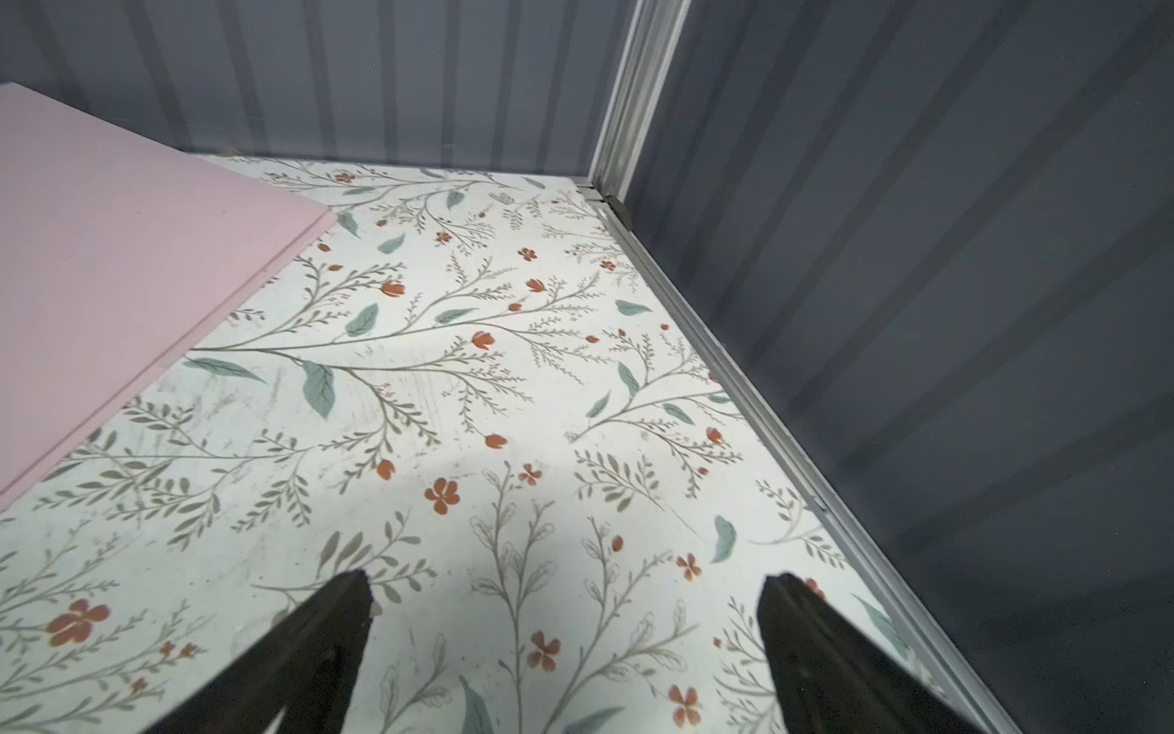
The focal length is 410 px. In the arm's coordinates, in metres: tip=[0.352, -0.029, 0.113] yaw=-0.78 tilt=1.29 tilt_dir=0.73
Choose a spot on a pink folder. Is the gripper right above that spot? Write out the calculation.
Pink folder: at (126, 253)
Spot straight below the gripper: (509, 692)
Gap right in the picture ≈ -0.251 m
Gap up in the picture ≈ 0.177 m
Picture right, in the arm's axes = (cos(yaw), sin(yaw)) = (cos(-0.78), sin(-0.78)) = (0.711, -0.703)
Picture up, in the arm's axes = (-sin(yaw), cos(yaw)) = (0.703, 0.711)
Move = gap right · picture right + gap up · picture up = -0.251 · (0.711, -0.703) + 0.177 · (0.703, 0.711) = (-0.054, 0.302) m
Goal = tip + move = (0.352, -0.029) + (-0.054, 0.302) = (0.298, 0.273) m
Distance to move = √((-0.054)² + 0.302²) = 0.307 m
Lined up (within 0.02 m)? 0.307 ≥ 0.02, so no
